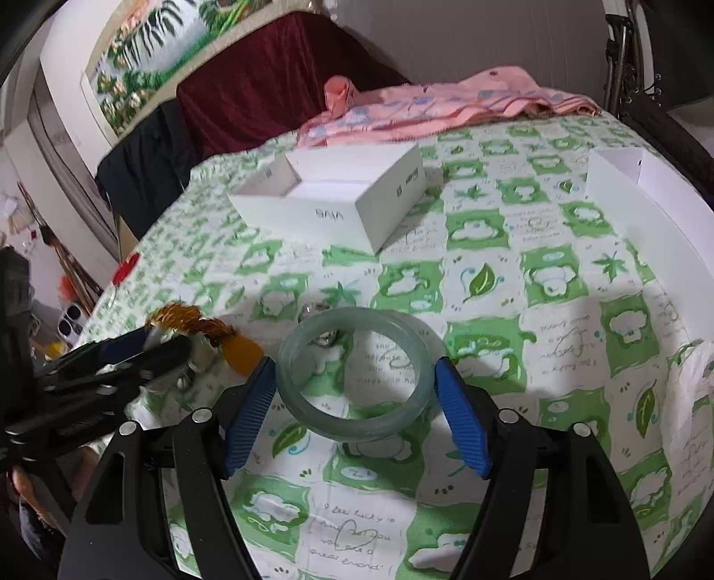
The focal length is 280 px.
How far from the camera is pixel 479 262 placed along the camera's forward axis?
0.159 meters

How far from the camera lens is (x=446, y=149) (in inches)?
10.56

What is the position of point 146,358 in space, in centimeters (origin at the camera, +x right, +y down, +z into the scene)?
(-11.5, 3.5, 11.6)

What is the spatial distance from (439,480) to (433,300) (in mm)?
97

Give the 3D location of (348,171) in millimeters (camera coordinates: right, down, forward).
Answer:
(-7, -129, 269)

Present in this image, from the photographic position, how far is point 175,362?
5.23 inches

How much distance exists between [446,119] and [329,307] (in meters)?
0.307

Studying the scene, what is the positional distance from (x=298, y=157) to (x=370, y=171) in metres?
0.102

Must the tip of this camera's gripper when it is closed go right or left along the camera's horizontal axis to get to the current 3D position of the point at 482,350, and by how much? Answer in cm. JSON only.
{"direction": "right", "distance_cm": 6.2}

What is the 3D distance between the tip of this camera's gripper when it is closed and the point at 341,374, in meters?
0.017

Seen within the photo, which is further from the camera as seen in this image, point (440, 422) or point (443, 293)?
point (443, 293)

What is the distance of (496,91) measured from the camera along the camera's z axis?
12.78 inches

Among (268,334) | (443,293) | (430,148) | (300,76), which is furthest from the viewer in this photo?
(300,76)

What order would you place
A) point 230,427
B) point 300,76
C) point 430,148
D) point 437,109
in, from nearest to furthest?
point 230,427 < point 430,148 < point 437,109 < point 300,76

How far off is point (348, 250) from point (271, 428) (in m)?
0.137

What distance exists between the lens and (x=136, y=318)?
26.2 centimetres

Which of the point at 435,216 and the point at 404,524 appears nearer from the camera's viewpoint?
the point at 404,524

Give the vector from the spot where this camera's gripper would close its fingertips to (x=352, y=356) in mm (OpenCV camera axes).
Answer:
(-2, -2, 18)

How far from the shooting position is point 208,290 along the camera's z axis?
239 mm

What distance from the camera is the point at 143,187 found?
0.714 meters

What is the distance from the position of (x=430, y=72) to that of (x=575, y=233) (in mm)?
636

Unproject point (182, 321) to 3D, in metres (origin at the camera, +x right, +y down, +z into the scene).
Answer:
(-0.119, 0.019, 0.163)

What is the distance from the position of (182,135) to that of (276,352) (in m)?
0.903

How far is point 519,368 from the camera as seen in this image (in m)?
0.111

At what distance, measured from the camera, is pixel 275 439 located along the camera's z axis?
0.419 ft

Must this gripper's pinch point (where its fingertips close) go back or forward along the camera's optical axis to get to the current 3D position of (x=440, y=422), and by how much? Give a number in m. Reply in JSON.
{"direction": "back", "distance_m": 0.020}

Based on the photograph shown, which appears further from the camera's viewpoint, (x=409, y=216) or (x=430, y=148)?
(x=430, y=148)
